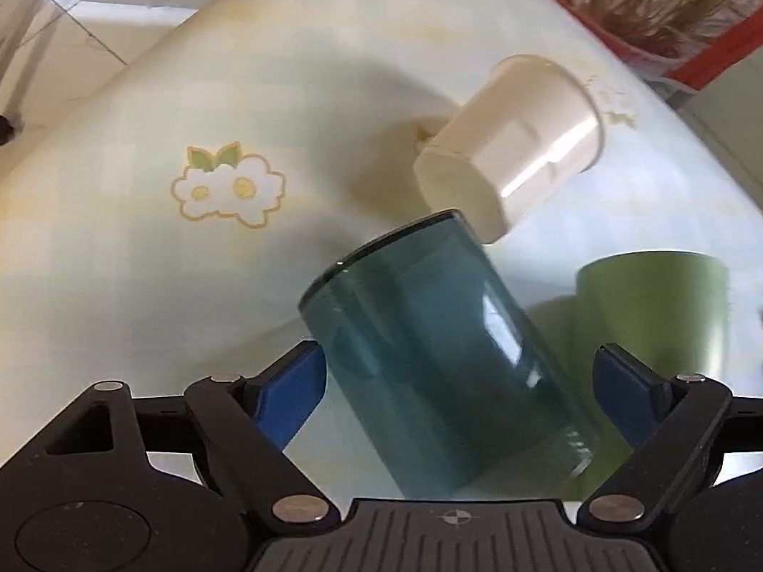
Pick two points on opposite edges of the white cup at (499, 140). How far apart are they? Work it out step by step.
Actual size ≈ 4.8 cm
Edge pixels: (463, 106), (553, 190)
Apparent size = sqrt((553 - 463)^2 + (190 - 106)^2) = 123 px
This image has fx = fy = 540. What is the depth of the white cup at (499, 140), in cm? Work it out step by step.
Distance from the camera = focal length * actual size / apparent size = 540 * 4.8 / 123 = 21.1 cm
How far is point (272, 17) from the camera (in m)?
0.23
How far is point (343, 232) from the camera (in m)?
0.20
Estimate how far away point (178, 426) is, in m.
0.09
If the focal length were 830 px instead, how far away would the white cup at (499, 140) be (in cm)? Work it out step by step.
Distance from the camera = focal length * actual size / apparent size = 830 * 4.8 / 123 = 32.4 cm
